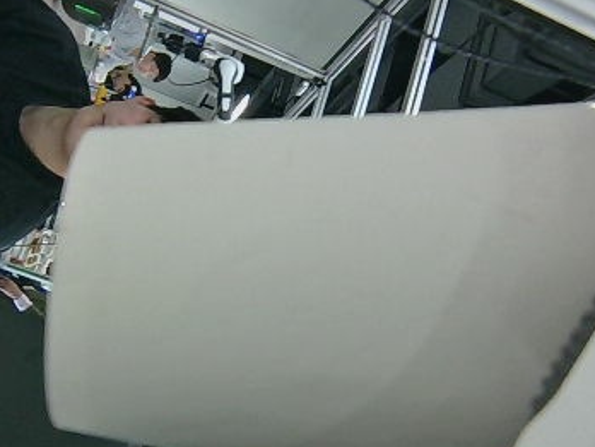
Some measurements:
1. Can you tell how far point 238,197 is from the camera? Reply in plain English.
Roughly 12.3 centimetres.
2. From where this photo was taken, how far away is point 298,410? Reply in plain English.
The camera is 11.8 centimetres from point 298,410.
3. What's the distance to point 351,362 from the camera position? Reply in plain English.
11.5 centimetres, roughly.
